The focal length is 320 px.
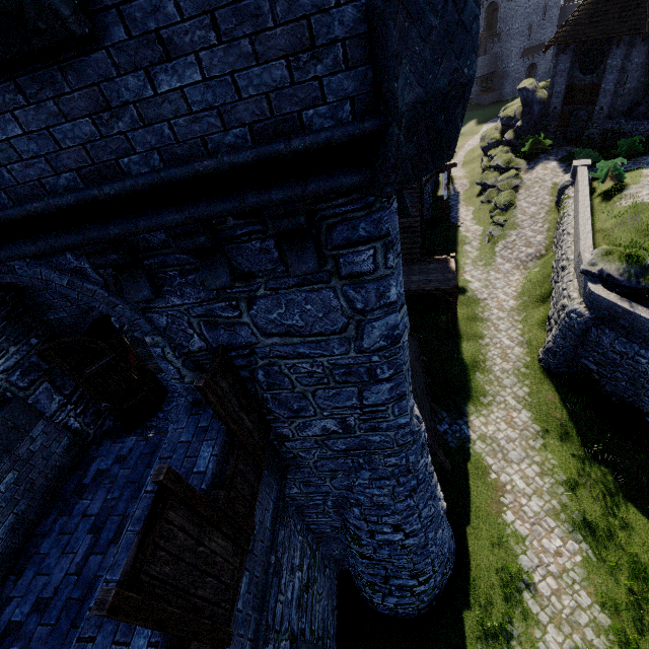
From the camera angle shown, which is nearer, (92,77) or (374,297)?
(92,77)

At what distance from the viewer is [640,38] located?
2241 cm

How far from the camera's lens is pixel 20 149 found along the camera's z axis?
253 cm

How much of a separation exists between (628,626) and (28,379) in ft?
55.3

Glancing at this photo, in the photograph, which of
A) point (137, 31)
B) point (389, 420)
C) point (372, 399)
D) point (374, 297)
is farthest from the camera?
point (389, 420)

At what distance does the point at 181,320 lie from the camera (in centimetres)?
429

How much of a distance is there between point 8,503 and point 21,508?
24 cm

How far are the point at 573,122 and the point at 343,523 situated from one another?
3817 centimetres

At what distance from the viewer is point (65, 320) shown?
19.2ft

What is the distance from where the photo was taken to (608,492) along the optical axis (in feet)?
40.3

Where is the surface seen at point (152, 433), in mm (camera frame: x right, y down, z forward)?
(-3695, 2344, 6977)

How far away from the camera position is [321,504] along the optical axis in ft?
26.8

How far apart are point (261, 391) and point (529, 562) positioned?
12.5m

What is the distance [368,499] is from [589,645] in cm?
917

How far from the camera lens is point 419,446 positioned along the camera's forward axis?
6.53 metres

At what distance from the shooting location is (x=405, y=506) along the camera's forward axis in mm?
7410

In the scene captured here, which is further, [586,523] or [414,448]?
[586,523]

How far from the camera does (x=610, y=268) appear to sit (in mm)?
13422

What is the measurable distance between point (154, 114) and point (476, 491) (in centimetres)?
1567

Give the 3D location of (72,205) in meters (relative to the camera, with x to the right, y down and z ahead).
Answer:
(-2.14, -1.01, 2.76)

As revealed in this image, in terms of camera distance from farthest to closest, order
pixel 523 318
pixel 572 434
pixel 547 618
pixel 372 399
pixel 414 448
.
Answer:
pixel 523 318 > pixel 572 434 > pixel 547 618 > pixel 414 448 > pixel 372 399

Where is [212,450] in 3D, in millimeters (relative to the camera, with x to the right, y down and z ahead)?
(-1574, 1774, 4559)

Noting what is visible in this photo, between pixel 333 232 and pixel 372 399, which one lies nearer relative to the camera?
pixel 333 232
